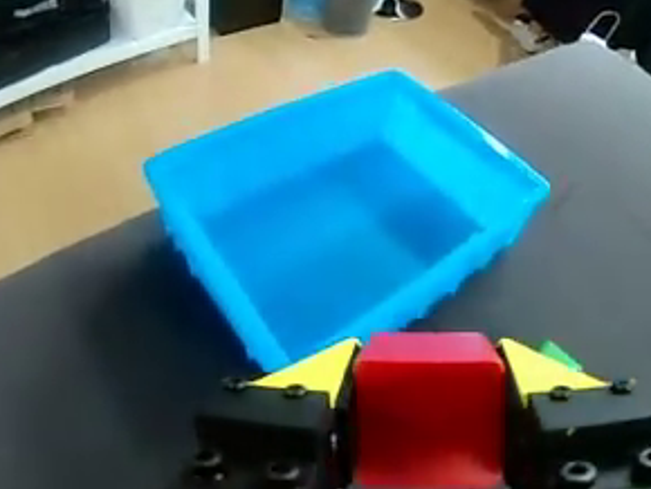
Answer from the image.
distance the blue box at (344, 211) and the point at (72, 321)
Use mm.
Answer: 220 millimetres
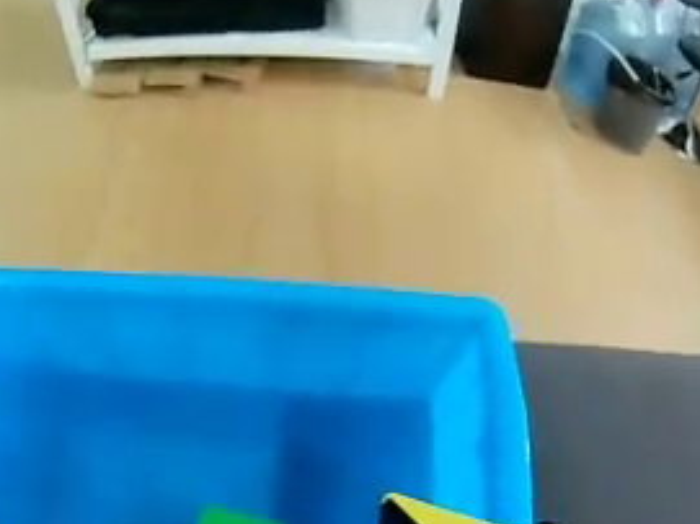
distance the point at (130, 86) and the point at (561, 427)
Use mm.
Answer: 1610 millimetres
